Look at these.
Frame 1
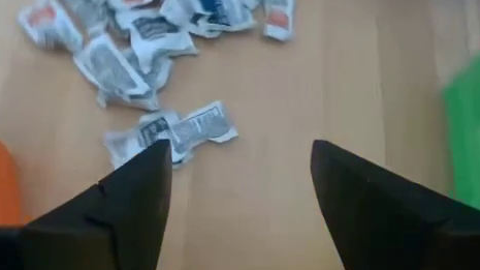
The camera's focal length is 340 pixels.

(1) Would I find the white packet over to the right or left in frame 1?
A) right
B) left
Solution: B
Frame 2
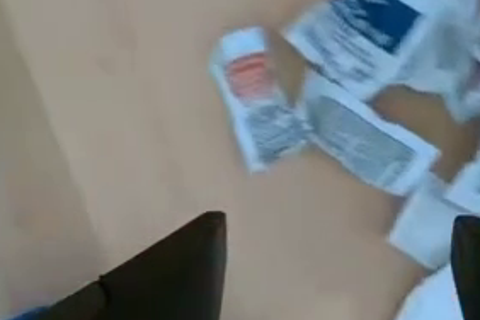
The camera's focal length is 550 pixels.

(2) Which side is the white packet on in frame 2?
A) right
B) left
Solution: A
